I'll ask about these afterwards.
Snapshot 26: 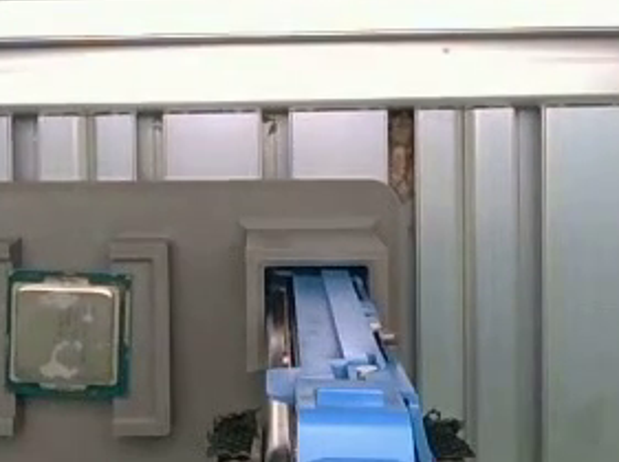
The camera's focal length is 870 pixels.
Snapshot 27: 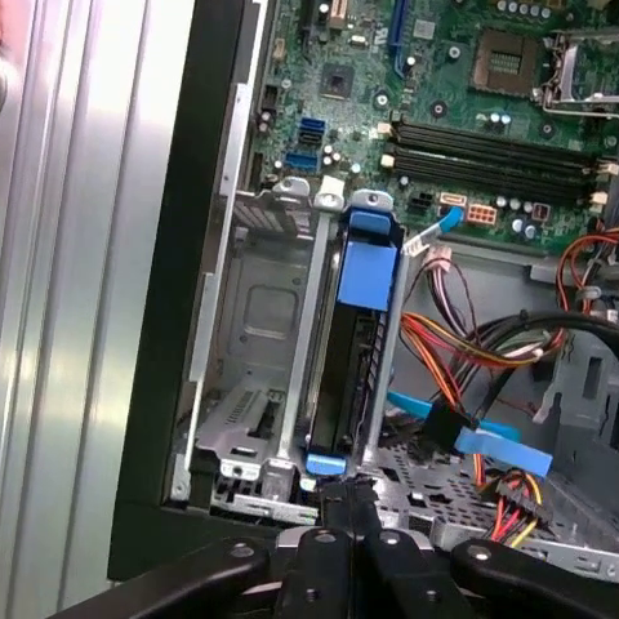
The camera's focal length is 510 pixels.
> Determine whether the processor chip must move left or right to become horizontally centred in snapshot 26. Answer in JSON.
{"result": "right"}
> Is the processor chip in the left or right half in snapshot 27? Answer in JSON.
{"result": "right"}
